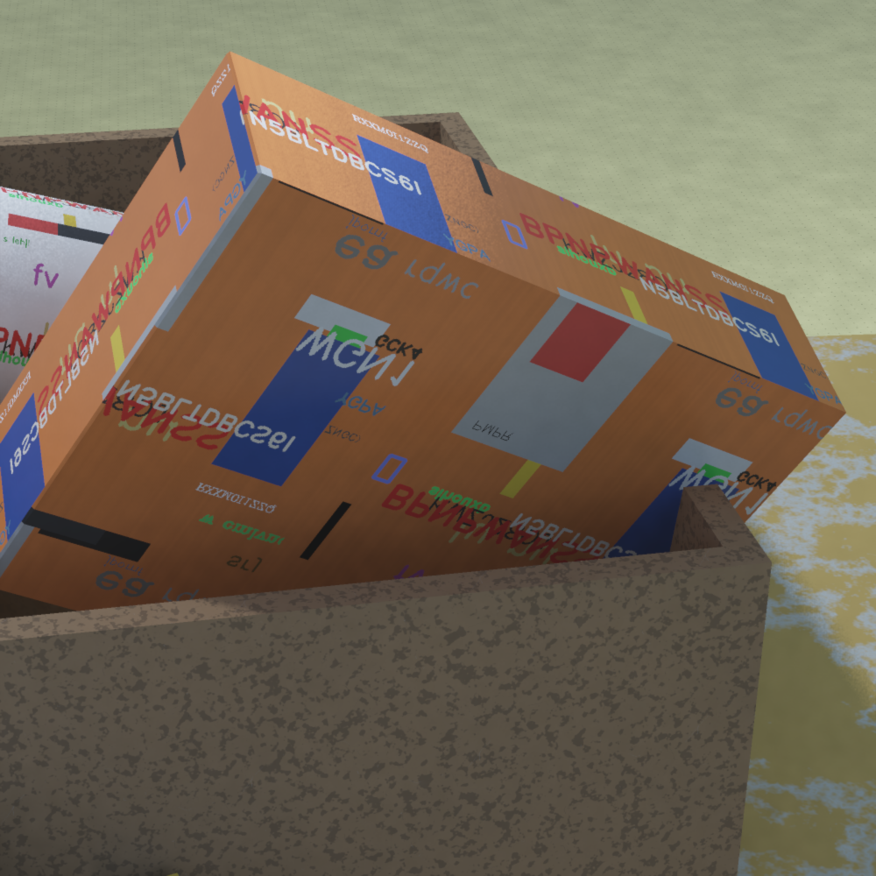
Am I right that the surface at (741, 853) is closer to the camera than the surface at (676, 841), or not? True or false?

false

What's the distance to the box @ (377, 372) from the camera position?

Around 60.7 centimeters.

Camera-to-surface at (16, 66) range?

351.2 centimeters or so.

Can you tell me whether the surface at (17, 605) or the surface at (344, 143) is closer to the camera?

The surface at (344, 143) is closer.

